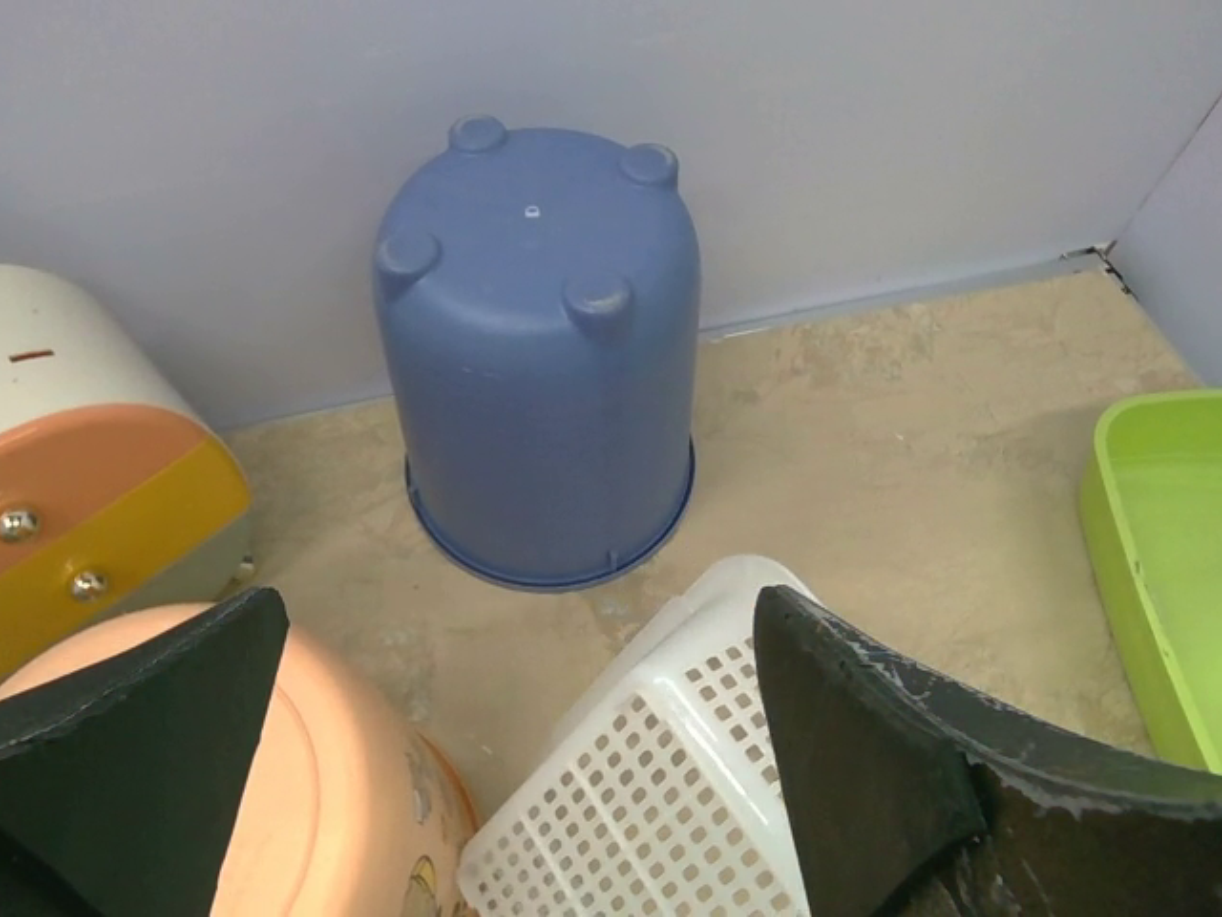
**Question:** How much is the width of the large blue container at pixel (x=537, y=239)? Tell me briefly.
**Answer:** I'd say 18.7 centimeters.

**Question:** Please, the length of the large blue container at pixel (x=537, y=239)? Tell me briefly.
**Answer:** Estimated 32.5 centimeters.

